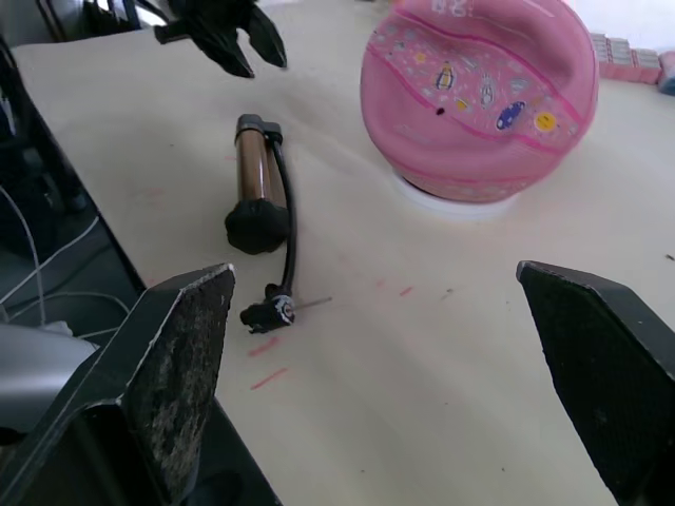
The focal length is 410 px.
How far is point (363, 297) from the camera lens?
0.281m

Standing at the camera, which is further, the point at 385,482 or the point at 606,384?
the point at 385,482

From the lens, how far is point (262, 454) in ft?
0.674

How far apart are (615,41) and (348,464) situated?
73.0 centimetres

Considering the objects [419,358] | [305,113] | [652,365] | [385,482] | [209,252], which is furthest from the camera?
[305,113]

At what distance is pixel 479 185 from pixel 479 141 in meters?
0.031

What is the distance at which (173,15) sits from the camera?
1.040 feet

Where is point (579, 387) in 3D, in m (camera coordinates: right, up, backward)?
(0.045, -0.026, -0.077)

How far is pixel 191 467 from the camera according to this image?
0.071 m

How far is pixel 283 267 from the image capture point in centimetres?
30.3

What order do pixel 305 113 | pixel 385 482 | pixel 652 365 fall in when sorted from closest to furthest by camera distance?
pixel 652 365 → pixel 385 482 → pixel 305 113

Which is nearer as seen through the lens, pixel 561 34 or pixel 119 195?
pixel 561 34

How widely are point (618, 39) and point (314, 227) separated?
620 mm

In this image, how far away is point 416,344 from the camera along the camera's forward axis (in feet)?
0.831

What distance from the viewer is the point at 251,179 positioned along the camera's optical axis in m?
0.334

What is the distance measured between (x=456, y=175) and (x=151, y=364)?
0.885 feet

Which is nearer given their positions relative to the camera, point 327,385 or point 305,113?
point 327,385

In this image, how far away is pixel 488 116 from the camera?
30.2cm

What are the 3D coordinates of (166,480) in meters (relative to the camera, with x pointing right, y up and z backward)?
(-0.027, -0.035, -0.063)

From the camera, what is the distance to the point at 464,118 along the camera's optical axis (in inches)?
12.26

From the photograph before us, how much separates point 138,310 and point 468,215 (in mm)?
310

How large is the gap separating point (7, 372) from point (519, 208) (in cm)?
45.5

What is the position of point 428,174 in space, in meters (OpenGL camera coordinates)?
(0.066, 0.057, -0.309)
